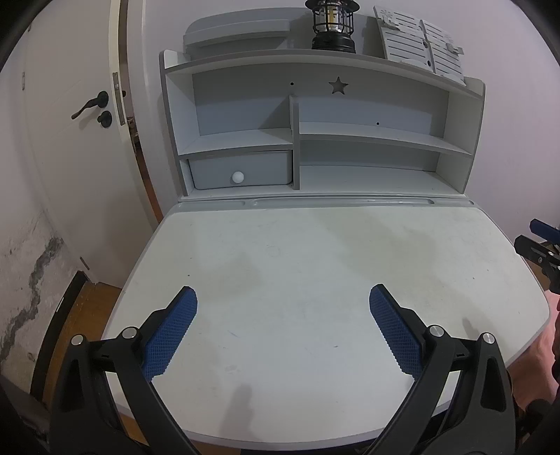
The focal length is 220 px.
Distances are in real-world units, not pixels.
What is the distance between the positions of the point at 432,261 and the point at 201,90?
61.2cm

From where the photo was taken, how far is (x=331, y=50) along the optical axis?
301 millimetres

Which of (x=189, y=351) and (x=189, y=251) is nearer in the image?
(x=189, y=351)

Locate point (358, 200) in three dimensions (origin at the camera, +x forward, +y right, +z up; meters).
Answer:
(0.421, 0.160, 0.054)

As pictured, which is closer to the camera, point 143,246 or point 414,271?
point 414,271

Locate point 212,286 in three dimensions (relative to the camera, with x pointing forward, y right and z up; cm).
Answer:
(26.3, -8.8, -7.7)

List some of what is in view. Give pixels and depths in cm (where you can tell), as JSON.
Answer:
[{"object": "door", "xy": [70, 123]}, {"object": "small drawer", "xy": [242, 172], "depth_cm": 44.3}]

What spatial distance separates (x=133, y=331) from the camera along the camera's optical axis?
63mm

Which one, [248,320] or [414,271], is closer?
[248,320]

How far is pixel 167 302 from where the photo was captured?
239mm

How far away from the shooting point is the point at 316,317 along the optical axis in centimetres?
22.4

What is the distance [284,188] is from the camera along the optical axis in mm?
459

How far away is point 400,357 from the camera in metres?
0.067

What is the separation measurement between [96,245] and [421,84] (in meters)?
1.289

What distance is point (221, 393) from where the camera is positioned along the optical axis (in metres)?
0.155

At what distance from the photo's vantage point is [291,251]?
1.024ft

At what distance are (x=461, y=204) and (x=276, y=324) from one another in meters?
0.533

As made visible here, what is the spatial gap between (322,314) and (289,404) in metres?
0.109
